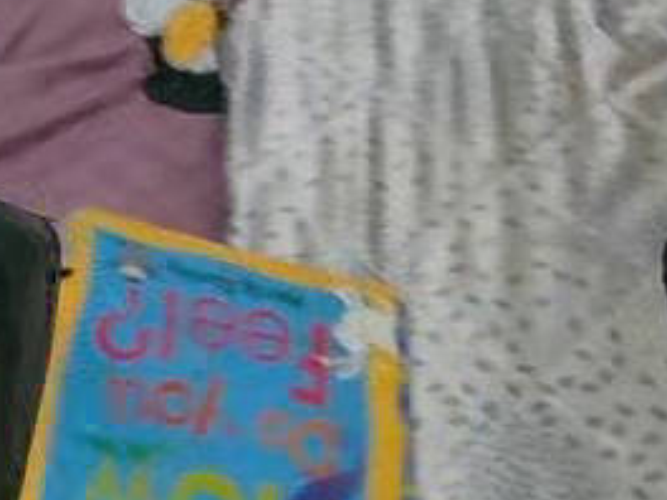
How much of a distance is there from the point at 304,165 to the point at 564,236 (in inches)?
5.51

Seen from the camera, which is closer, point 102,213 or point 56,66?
point 102,213

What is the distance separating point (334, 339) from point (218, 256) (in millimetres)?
64

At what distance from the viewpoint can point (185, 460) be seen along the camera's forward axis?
40.1 cm

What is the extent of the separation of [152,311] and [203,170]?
10.8cm

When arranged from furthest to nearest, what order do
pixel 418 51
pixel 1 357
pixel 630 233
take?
pixel 418 51 → pixel 630 233 → pixel 1 357

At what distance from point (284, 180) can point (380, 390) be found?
0.453 feet

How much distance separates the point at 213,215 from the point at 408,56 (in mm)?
178

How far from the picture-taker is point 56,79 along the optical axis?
54.3cm

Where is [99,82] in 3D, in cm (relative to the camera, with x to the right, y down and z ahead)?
(-12.6, -9.0, 54.5)

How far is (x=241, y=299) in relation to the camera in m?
0.460

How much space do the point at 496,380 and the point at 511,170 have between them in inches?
5.31

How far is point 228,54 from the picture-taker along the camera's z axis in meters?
0.605

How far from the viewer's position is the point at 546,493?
1.447ft

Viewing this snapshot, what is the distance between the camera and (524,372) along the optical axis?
0.478 meters

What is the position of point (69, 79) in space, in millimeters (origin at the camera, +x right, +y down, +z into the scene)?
(-142, -91, 544)

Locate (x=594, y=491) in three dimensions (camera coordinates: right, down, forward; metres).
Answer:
(0.108, 0.100, 0.444)

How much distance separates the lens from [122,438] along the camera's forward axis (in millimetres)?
396

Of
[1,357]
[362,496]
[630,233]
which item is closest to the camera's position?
[1,357]

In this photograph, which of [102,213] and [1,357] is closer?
[1,357]

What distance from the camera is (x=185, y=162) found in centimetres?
51.9

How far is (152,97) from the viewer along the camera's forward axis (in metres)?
0.545

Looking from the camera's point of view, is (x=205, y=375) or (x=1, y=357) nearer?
(x=1, y=357)
